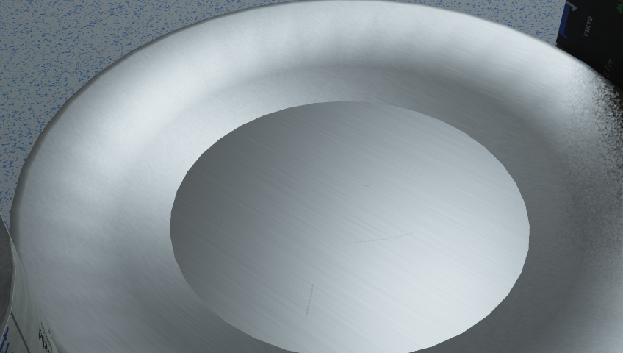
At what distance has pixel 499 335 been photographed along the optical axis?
0.698 feet

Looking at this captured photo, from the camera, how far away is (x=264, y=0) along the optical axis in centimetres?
36.6

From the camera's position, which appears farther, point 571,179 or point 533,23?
point 533,23

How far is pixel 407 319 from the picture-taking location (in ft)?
0.726

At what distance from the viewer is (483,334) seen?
0.215m

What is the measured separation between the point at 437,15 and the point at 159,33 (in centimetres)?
12.6

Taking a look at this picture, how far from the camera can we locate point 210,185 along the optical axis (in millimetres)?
264

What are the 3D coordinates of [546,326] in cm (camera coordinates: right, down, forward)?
(6.5, 4.2, 21.1)

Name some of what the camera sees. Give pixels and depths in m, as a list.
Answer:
- plate [330, 190]: 0.262 m

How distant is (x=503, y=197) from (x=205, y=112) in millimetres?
114

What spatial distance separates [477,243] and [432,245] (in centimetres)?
1.5

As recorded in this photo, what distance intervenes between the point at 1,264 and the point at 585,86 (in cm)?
22.6

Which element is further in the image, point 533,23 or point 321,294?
point 533,23

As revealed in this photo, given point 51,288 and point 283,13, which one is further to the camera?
point 283,13

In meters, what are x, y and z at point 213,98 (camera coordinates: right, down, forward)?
(-0.038, -0.030, 0.292)

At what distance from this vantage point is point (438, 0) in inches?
14.34

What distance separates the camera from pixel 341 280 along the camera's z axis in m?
0.232

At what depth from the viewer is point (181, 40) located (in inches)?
11.76
